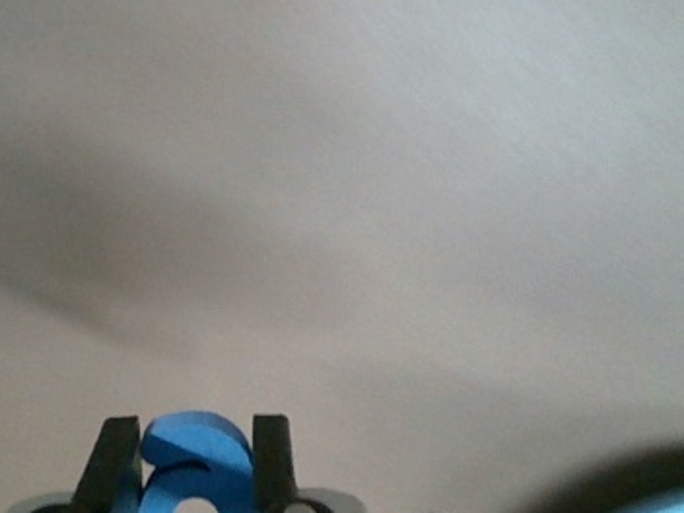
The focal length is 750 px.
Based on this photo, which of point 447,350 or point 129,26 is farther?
point 447,350

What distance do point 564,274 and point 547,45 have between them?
0.075m

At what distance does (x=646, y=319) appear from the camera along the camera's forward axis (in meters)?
0.268

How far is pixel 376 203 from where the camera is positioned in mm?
245

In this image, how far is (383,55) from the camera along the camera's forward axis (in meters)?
0.230

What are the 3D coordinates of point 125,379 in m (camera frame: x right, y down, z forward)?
(-0.074, 0.042, 0.256)

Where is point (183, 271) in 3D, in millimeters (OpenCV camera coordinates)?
(-52, 5, 246)

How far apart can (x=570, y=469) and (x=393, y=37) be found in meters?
0.164

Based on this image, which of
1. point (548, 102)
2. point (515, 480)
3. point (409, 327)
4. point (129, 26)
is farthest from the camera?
point (515, 480)

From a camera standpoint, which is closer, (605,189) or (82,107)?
(82,107)

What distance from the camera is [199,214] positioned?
24.0 centimetres

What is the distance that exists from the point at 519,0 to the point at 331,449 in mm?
162

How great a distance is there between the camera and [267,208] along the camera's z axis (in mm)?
242

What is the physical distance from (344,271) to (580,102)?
9.1 centimetres

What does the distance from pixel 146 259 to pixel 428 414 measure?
11.1 cm

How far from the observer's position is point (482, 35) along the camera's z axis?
0.231 m

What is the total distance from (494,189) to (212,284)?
9.6 cm

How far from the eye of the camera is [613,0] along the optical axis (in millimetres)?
232

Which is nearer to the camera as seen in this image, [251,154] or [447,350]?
[251,154]

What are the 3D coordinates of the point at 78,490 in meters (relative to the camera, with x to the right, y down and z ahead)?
(-0.045, 0.040, 0.128)

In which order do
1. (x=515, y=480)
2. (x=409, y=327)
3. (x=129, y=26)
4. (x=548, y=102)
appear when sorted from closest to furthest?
1. (x=129, y=26)
2. (x=548, y=102)
3. (x=409, y=327)
4. (x=515, y=480)

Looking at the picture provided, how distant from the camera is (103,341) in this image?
0.251m

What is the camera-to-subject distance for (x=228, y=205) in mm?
240
